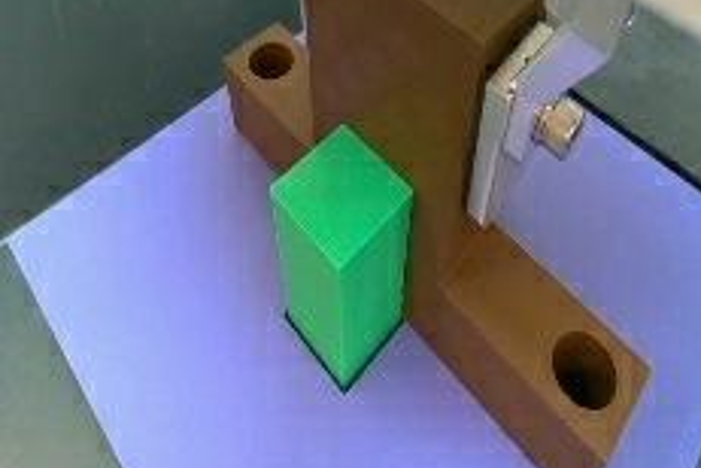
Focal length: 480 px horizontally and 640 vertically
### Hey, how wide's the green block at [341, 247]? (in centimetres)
3.8

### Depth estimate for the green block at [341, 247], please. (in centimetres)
12.7

